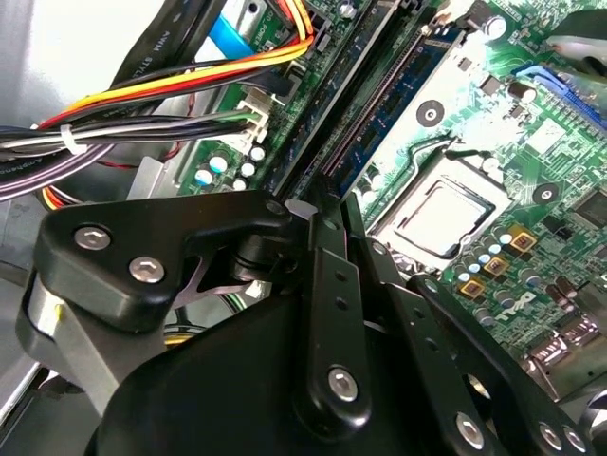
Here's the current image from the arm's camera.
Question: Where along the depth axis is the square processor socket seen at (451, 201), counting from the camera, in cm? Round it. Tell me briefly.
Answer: The distance from the camera to the square processor socket seen at (451, 201) is 18 centimeters.

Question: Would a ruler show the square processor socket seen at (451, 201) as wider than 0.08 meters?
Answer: No

